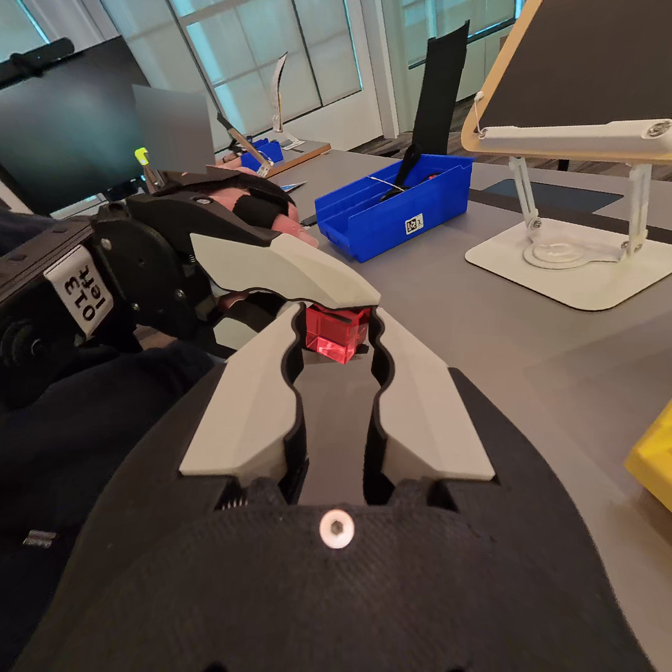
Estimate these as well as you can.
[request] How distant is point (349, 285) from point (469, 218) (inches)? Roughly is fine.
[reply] It comes to 23 in.
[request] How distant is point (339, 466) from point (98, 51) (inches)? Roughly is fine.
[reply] It comes to 163 in.
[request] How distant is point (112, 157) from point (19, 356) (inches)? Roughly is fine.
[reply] It comes to 160 in.
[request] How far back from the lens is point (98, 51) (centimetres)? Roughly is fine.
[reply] 256 cm or so.
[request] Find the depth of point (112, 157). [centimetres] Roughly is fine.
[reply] That's 296 cm.
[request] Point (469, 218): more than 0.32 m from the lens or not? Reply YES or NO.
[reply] YES
